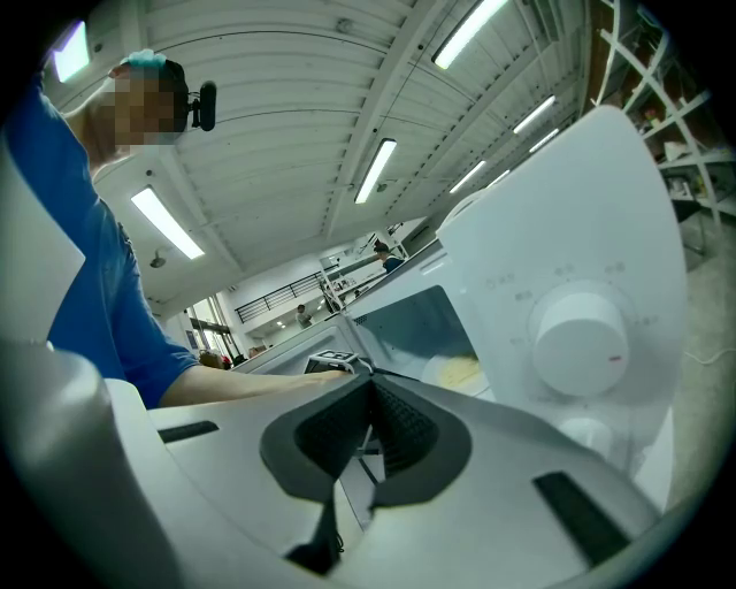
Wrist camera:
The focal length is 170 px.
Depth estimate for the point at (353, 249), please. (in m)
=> 4.227 m
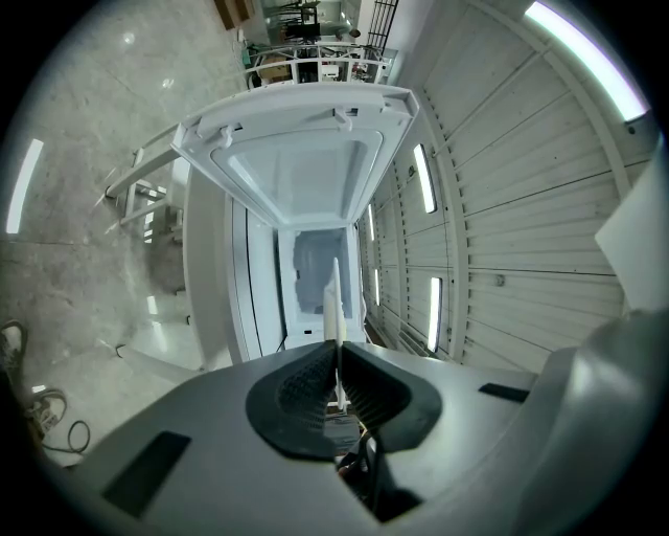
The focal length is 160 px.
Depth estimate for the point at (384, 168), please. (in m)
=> 0.193 m
